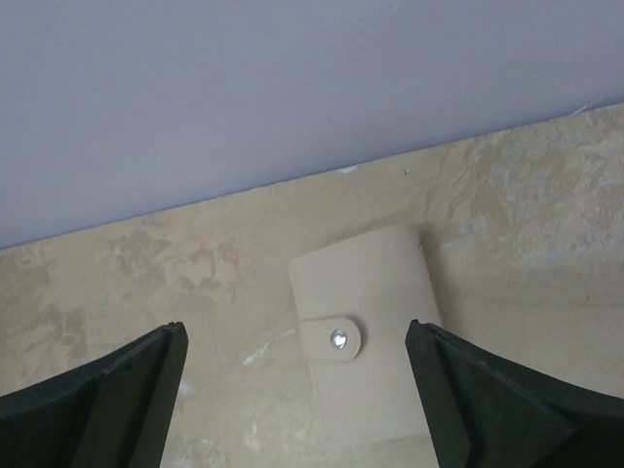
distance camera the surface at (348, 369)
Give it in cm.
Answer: 22.3 centimeters
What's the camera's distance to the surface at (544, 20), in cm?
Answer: 16.1 centimeters
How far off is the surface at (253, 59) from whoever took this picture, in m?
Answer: 0.179 meters
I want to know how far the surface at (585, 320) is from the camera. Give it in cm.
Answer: 20.1 centimeters
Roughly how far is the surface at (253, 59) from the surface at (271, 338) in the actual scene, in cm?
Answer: 17.3 centimeters
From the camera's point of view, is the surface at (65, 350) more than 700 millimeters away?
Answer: No
